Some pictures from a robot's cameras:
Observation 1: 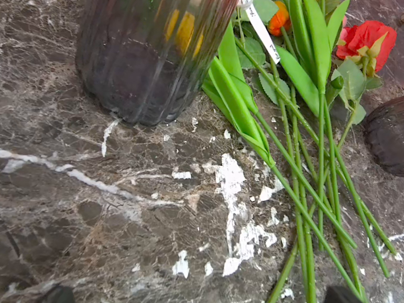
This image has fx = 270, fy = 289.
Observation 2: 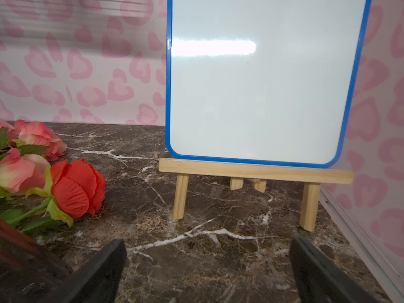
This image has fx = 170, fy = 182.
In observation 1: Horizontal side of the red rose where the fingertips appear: left
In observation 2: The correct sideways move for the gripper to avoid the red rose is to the right.
